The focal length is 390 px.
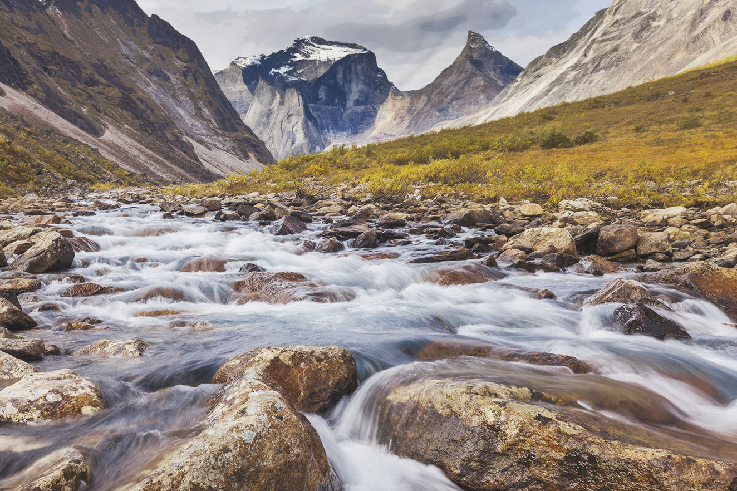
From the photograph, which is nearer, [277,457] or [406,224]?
[277,457]

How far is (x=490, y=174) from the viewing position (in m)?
20.6

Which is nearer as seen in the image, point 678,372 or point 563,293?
point 678,372

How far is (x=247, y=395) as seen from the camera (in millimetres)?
2854

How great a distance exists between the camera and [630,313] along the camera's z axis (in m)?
5.80

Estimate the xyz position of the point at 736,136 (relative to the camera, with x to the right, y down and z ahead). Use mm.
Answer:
(20027, -5911, 22370)

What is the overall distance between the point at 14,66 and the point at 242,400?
328ft

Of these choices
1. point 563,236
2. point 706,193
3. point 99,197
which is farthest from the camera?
point 99,197

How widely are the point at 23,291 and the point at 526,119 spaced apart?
43.9 metres

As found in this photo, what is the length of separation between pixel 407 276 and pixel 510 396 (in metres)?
5.94

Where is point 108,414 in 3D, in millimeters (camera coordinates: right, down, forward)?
(-2259, 1467, 3258)

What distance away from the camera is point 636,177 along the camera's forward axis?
17443 mm

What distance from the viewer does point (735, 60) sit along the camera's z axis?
48326 mm

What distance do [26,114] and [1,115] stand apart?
43.0 ft

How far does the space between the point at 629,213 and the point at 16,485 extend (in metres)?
17.0

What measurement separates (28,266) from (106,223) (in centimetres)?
798

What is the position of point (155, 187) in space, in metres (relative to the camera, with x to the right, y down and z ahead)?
(-25.61, -6.87, 45.68)

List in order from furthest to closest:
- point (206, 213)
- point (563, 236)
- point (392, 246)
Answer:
1. point (206, 213)
2. point (392, 246)
3. point (563, 236)

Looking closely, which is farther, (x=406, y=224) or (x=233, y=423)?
(x=406, y=224)

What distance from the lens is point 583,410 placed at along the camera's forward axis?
308cm

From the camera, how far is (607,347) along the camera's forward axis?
5.14m

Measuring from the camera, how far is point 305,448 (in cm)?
255

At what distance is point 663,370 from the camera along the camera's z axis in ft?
15.0
